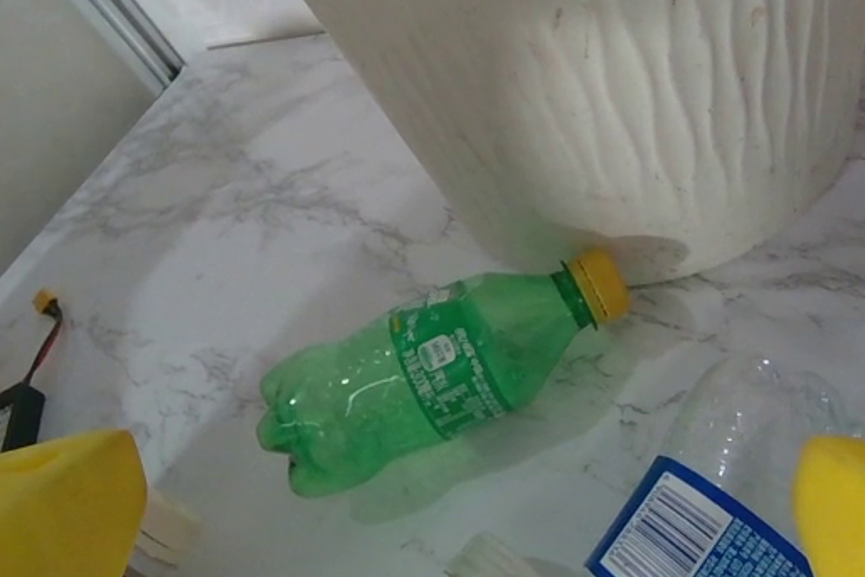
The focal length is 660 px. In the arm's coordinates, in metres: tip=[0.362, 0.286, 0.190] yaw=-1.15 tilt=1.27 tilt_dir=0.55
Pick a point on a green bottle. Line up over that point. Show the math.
Green bottle: pixel (433, 379)
Spot straight below the gripper: below the image
Error right in the image: about -0.063 m
Error up in the image: about 0.097 m
Image right, in the arm's axes = (cos(yaw), sin(yaw)) = (cos(-1.15), sin(-1.15)) = (0.408, -0.913)
Image up, in the arm's axes = (-sin(yaw), cos(yaw)) = (0.913, 0.408)
Move = error right * image right + error up * image up = -0.063 * (0.408, -0.913) + 0.097 * (0.913, 0.408) = (0.063, 0.097) m
New position = tip + move = (0.362, 0.286) + (0.063, 0.097) = (0.425, 0.383) m
Length of the move = sqrt(0.063^2 + 0.097^2) = 0.116 m
Lined up before the move (within 0.02 m)? 0.116 >= 0.02, so no
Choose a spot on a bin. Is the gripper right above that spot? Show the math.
Bin: pixel (599, 26)
Spot straight below the gripper: below the image
Error right in the image: about 0.034 m
Error up in the image: about 0.139 m
Image right, in the arm's axes = (cos(yaw), sin(yaw)) = (cos(-1.15), sin(-1.15)) = (0.408, -0.913)
Image up, in the arm's axes = (-sin(yaw), cos(yaw)) = (0.913, 0.408)
Move = error right * image right + error up * image up = 0.034 * (0.408, -0.913) + 0.139 * (0.913, 0.408) = (0.141, 0.026) m
New position = tip + move = (0.362, 0.286) + (0.141, 0.026) = (0.503, 0.312) m
Length of the move = sqrt(0.141^2 + 0.026^2) = 0.143 m
Lined up (within 0.02 m)? 0.143 >= 0.02, so no
